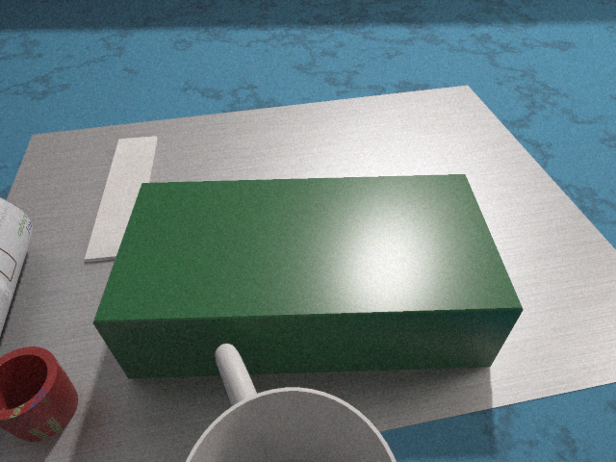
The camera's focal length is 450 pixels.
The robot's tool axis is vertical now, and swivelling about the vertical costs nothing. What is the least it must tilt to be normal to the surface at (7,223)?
60°
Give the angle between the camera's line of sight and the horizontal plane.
46°
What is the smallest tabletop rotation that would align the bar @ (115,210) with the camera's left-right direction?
83°
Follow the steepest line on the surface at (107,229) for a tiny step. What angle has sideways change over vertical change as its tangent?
90°
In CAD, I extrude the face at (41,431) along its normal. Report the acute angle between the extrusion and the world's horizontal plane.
5°
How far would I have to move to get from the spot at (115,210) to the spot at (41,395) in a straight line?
0.16m
